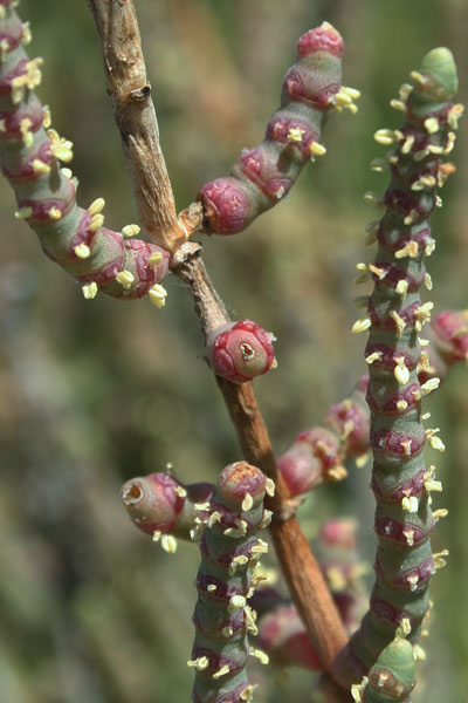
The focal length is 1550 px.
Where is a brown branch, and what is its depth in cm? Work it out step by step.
Pixel: (263, 458)
Opposite edges: (186, 247), (330, 669)
Apparent size = sqrt((330 - 186)^2 + (669 - 247)^2) = 446 px
Real size: about 2.8 cm
Depth = focal length * real size / apparent size = 1550 * 2.8 / 446 = 9.7 cm
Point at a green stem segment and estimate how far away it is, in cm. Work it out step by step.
Pixel: (403, 362)
Opposite edges: (360, 676), (431, 53)
Apparent size = sqrt((431 - 360)^2 + (676 - 53)^2) = 627 px
Real size: about 3.5 cm
Depth = focal length * real size / apparent size = 1550 * 3.5 / 627 = 8.7 cm
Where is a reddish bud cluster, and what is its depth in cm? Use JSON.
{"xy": [241, 350], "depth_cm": 8.8}
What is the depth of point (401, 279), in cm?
8.5
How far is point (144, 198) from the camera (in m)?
0.089
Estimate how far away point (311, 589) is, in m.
0.099
